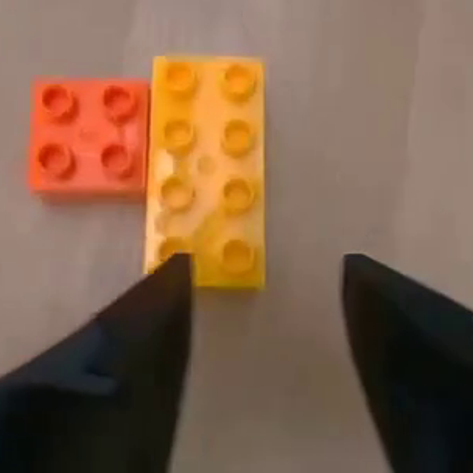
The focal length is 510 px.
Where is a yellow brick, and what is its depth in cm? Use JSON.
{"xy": [209, 171], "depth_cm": 13.3}
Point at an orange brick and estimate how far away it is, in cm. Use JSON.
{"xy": [89, 136], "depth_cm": 13.3}
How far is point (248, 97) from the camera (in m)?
0.14
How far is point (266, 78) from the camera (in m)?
0.16
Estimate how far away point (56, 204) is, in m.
0.15
